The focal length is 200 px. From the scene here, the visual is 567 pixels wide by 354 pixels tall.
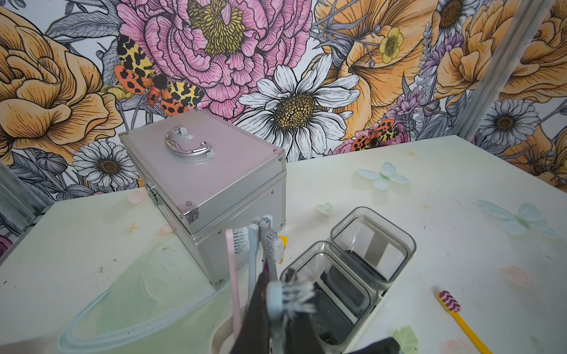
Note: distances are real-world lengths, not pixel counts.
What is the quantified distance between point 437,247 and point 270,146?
13.01 inches

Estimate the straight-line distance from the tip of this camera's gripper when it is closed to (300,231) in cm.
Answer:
28.9

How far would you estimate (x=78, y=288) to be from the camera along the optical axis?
308mm

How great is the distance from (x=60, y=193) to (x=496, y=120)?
45.78 inches

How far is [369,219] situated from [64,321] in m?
0.438

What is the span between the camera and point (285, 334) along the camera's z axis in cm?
6.7

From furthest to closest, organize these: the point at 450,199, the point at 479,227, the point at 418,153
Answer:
the point at 418,153 > the point at 450,199 > the point at 479,227

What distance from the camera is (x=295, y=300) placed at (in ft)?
0.248

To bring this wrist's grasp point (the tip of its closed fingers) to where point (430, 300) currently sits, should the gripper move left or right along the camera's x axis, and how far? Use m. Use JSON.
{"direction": "right", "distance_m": 0.216}

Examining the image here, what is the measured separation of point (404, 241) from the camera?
235 mm

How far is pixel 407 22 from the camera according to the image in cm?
43.5

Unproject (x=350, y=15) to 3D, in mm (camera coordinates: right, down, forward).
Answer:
(147, -295, 401)

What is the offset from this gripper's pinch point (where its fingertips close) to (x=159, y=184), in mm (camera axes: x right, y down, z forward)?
(-143, -35, 145)

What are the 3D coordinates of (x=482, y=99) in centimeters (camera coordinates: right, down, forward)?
(60.0, -19.6, 58.1)

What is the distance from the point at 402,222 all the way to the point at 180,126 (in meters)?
0.439

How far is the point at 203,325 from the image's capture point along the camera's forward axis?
266 mm

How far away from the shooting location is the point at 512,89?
1.746 feet

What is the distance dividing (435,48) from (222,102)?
527 millimetres

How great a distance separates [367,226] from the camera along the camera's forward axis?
264 mm

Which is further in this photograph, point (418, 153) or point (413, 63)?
point (418, 153)

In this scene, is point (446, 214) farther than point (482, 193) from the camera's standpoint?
No

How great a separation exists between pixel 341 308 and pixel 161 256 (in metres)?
0.298

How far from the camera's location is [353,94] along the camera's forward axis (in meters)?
0.499

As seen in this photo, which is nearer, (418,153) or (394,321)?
(394,321)

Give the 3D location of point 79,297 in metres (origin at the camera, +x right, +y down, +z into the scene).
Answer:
(-0.298, 0.178, 0.299)

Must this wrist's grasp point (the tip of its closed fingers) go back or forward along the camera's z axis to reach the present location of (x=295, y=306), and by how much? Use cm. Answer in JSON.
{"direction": "back", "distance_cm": 2.3}

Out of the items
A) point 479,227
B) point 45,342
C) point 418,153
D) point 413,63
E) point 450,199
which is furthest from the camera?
point 418,153
